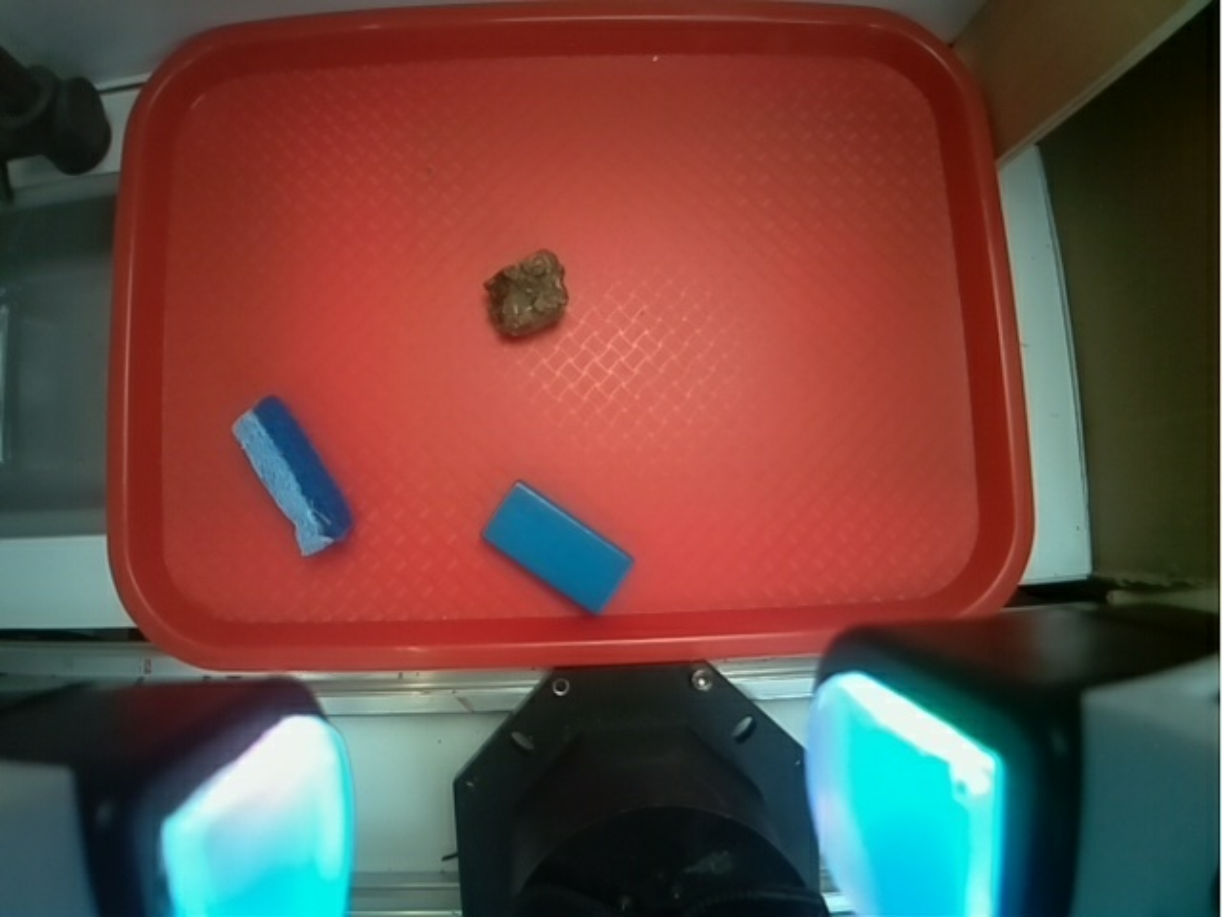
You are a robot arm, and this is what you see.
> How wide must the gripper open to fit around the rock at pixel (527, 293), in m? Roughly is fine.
Roughly 0.03 meters.
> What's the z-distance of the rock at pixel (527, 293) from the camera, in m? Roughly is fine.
Approximately 0.26 meters.
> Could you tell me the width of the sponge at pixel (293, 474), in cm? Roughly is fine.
Around 2 centimeters, I'd say.
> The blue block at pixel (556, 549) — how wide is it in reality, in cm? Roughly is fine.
About 3 centimeters.
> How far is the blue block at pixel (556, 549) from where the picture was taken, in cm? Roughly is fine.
The camera is 26 centimeters from the blue block at pixel (556, 549).
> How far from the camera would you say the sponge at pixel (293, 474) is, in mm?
Estimated at 244 millimeters.
